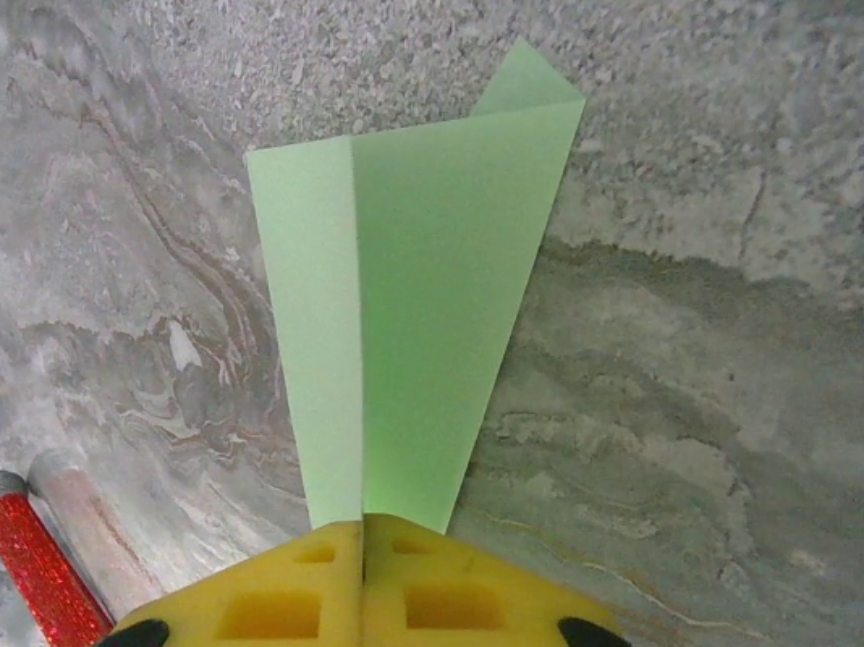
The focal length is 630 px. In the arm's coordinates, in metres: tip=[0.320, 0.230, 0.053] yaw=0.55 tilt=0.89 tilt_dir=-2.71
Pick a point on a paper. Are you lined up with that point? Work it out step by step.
Paper: pixel (403, 233)
Where the gripper would land if lowered straight down: (516, 459)
Gap right in the picture ≈ -0.020 m
Gap up in the picture ≈ 0.039 m
Picture right, in the arm's axes = (cos(yaw), sin(yaw)) = (cos(0.55), sin(0.55)) = (0.853, 0.523)
Picture up, in the arm's axes = (-sin(yaw), cos(yaw)) = (-0.523, 0.853)
Move = gap right · picture right + gap up · picture up = -0.020 · (0.853, 0.523) + 0.039 · (-0.523, 0.853) = (-0.037, 0.023) m
Goal = tip + move = (0.320, 0.230) + (-0.037, 0.023) = (0.283, 0.253) m
Distance to move = √((-0.037)² + 0.023²) = 0.044 m
Lined up (within 0.02 m)? 0.044 ≥ 0.02, so no
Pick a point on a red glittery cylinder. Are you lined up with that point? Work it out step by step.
Red glittery cylinder: pixel (65, 608)
Where the gripper would land if lowered straight down: (516, 459)
Gap right in the picture ≈ -0.338 m
Gap up in the picture ≈ -0.277 m
Picture right, in the arm's axes = (cos(yaw), sin(yaw)) = (cos(0.55), sin(0.55)) = (0.853, 0.523)
Picture up, in the arm's axes = (-sin(yaw), cos(yaw)) = (-0.523, 0.853)
Move = gap right · picture right + gap up · picture up = -0.338 · (0.853, 0.523) + (-0.277) · (-0.523, 0.853) = (-0.143, -0.413) m
Goal = tip + move = (0.320, 0.230) + (-0.143, -0.413) = (0.177, -0.183) m
Distance to move = √((-0.143)² + (-0.413)²) = 0.437 m
Lined up (within 0.02 m)? 0.437 ≥ 0.02, so no
